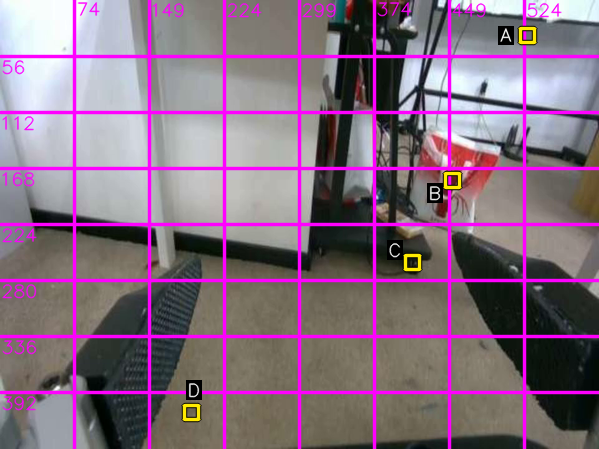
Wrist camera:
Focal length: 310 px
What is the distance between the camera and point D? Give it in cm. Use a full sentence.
In this image, the depth of point D is roughly 57.5 centimetres.
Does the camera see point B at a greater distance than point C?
yes
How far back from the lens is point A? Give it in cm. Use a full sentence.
The range from the camera to point A is 243.3 centimetres.
